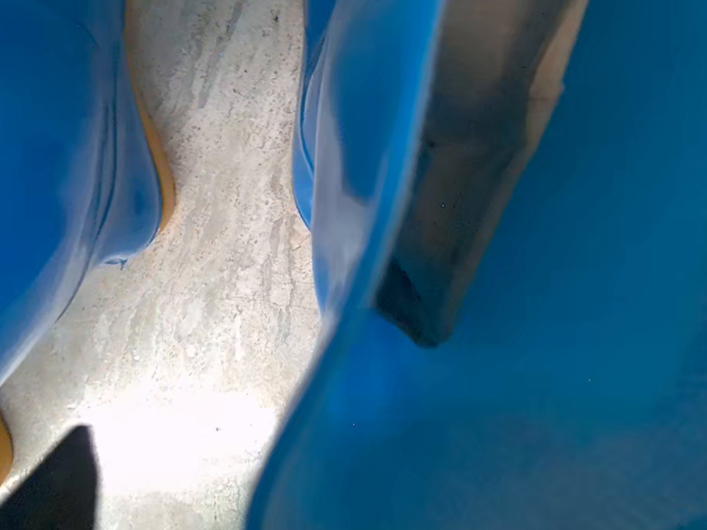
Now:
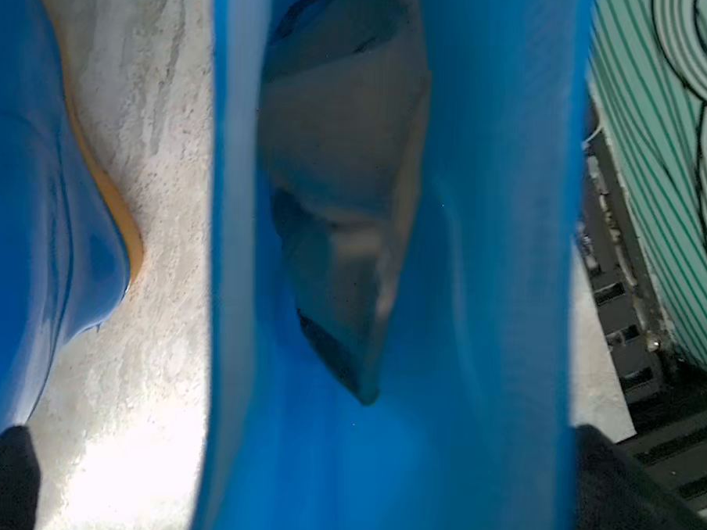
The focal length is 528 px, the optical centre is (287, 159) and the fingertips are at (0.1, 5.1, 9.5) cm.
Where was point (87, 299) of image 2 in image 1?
[120, 231]
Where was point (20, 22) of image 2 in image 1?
out of view
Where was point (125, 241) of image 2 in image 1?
[161, 186]
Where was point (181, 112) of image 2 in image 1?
[235, 71]
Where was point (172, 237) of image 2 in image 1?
[206, 194]
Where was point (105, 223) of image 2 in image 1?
[145, 162]
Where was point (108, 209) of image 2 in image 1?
[150, 149]
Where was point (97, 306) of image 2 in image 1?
[127, 241]
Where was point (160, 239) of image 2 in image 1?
[193, 194]
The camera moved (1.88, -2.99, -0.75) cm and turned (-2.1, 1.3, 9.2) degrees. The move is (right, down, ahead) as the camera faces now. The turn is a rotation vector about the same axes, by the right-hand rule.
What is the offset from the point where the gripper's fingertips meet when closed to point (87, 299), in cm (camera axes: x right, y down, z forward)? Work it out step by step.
In image 1: (120, 231)
Lens distortion: small
With the camera's turn undone = (120, 231) rotated by (2.1, -1.3, -9.2) degrees = (120, 239)
Disparity in y = 239 − 299 = -60 px
Pixels from centre = 239 − 159 = 80 px
Depth = (focal length × move down − pixels from centre × move ahead) ÷ disparity = (528 × (-2.99) − 80 × (-0.75)) ÷ (-60) = (-1578.72 − (-60)) ÷ (-60) = -1518.72 ÷ (-60) = 25.3 cm
Right of the camera ≈ -9.6 cm
Down from the camera ≈ 6.3 cm
From the fingertips = (right, down, depth) − fingertips = (-9.6, 6.3, 25.3) − (0.1, 5.1, 9.5) = (-9.7, 1.2, 15.8) cm
Between the fingers? no
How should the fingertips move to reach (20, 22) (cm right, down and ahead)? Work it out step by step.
In image 1: out of view, so can't triangulate
Estimated depth ≈ 28.5 cm
Right of the camera ≈ -14.5 cm
Down from the camera ≈ -6.9 cm
From the fingertips = (right, down, depth) − fingertips = (-14.5, -6.9, 28.5) − (0.1, 5.1, 9.5) = (-14.6, -12.0, 19.0) cm
Between the fingers? no
